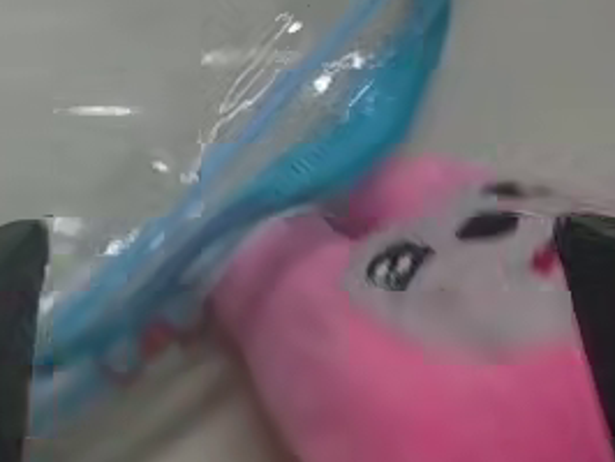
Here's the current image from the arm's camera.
Need the farther of the spot at pixel (452, 174) and the spot at pixel (209, 435) from the camera.
Answer:
Of the two, the spot at pixel (452, 174) and the spot at pixel (209, 435), the farther is the spot at pixel (452, 174).
Is the spot at pixel (162, 451) farther from the camera than the spot at pixel (472, 174), or is it the other way around?
Answer:
Between the spot at pixel (162, 451) and the spot at pixel (472, 174), the one lying at greater depth is the spot at pixel (472, 174).
Say the depth of the spot at pixel (243, 331). In centimetres, please.
Answer:
The camera is separated from the spot at pixel (243, 331) by 19.0 cm.
Depth of the spot at pixel (597, 382) from the viewer (centimetres)?
Answer:
The range from the camera to the spot at pixel (597, 382) is 9.5 cm.
So how far away from us is the spot at pixel (132, 442) in this picture (centimetres)?
Answer:
In this image, the depth of the spot at pixel (132, 442) is roughly 18.1 cm.
